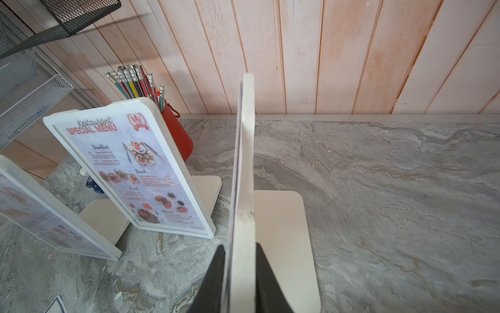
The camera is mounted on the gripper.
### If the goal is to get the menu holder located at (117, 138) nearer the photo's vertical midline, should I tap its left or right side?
left

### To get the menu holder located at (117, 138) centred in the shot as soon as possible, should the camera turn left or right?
left

